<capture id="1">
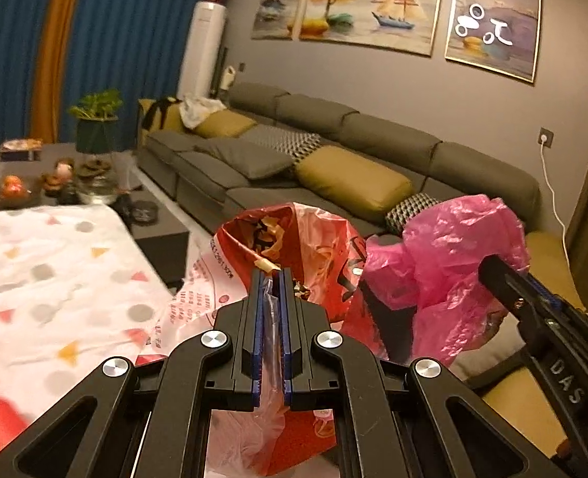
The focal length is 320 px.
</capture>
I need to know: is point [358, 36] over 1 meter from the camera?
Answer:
Yes.
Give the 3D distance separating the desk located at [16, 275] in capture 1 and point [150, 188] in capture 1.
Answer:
2.15 meters.
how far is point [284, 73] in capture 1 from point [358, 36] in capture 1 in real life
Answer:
0.78 meters.
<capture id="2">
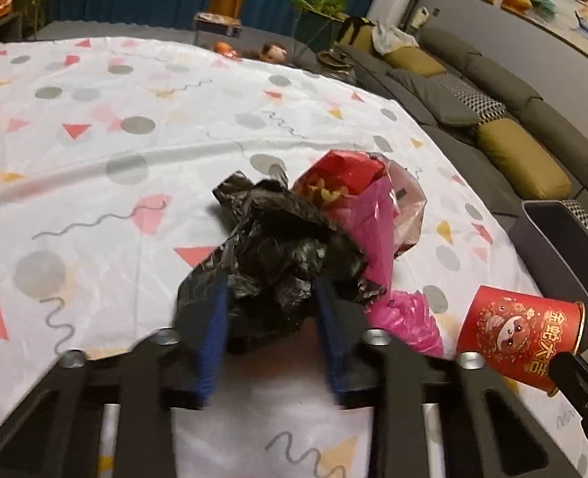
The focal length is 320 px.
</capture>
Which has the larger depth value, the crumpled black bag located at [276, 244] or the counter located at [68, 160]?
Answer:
The counter.
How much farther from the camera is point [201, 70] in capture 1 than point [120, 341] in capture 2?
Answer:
2.64 meters.
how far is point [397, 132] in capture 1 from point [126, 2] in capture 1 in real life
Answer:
2.77 meters.
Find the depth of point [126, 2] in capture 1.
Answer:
2.08 meters.
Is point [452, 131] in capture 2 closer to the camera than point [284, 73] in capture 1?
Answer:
Yes.
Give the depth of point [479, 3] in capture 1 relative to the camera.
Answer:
1.27 meters.
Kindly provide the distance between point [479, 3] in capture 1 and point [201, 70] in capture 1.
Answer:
2.59 meters.
